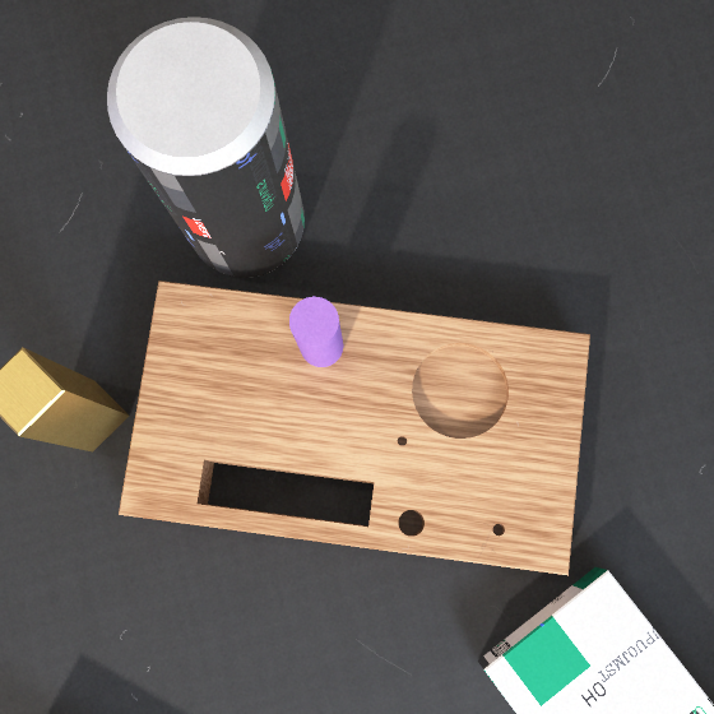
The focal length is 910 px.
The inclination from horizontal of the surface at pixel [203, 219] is 90 deg.
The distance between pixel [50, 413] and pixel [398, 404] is 136 millimetres.
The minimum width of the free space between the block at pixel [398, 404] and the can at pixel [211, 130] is 10 millimetres.
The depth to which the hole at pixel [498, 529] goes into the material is 7 millimetres.
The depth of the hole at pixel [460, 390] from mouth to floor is 7 millimetres.
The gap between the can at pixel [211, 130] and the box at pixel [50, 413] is 71 millimetres.
